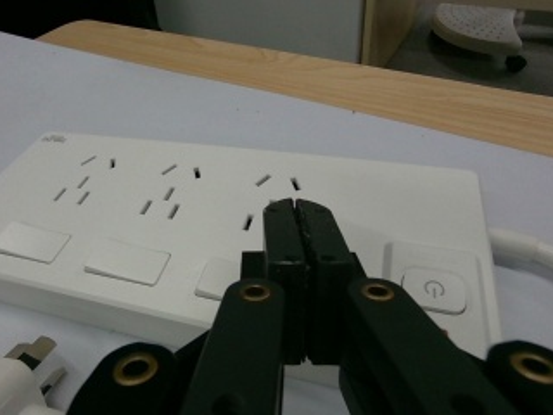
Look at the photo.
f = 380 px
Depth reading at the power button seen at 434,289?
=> About 11.4 centimetres.
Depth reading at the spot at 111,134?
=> About 23.5 centimetres.
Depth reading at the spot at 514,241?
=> About 14.2 centimetres.
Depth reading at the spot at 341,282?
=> About 7.6 centimetres.
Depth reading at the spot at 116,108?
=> About 25.7 centimetres.
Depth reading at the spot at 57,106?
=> About 26.8 centimetres.
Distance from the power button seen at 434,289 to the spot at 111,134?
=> About 20.8 centimetres.
